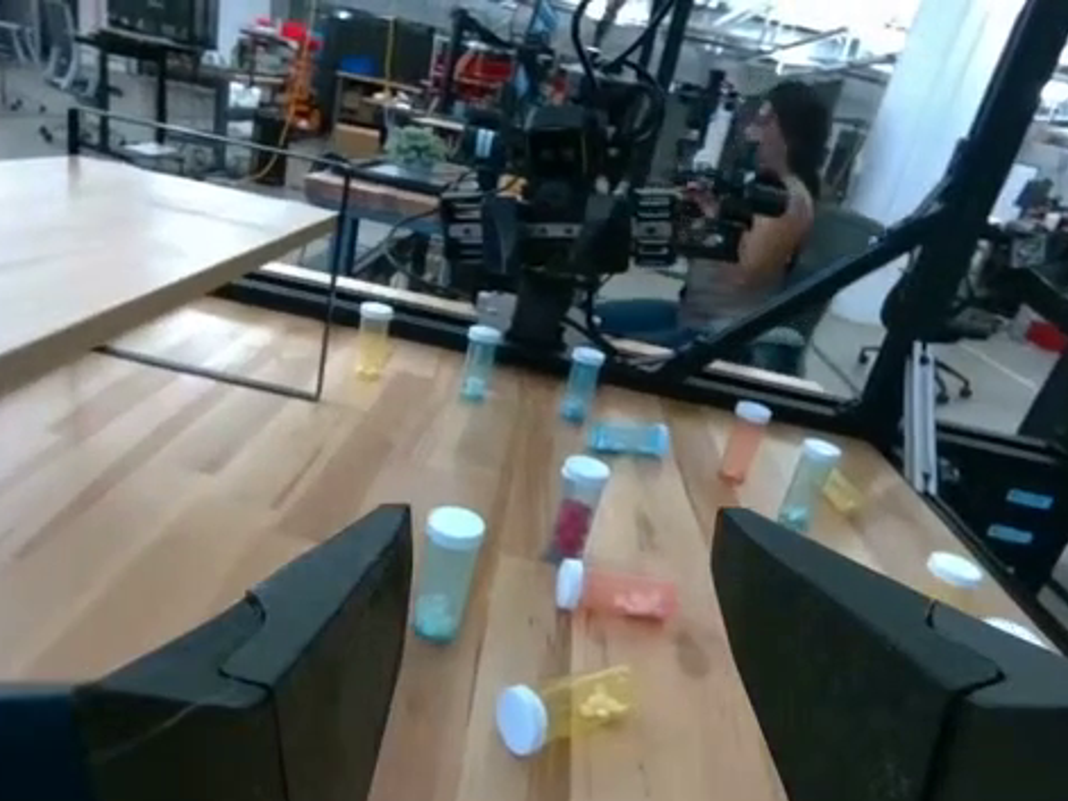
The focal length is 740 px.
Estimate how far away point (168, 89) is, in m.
4.11
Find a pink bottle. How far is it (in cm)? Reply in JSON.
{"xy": [608, 593], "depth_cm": 41.6}
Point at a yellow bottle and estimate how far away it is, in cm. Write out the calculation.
Location: (579, 704)
Endpoints: (560, 679), (570, 735)
Span in the image = √((570 − 560)² + (735 − 679)²) = 57 px
True span ≈ 2.5 cm
Depth = focal length × true span / span in the image = 740 × 2.5 / 57 = 32.5 cm
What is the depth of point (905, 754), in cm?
6.5
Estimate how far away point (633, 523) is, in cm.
49.8
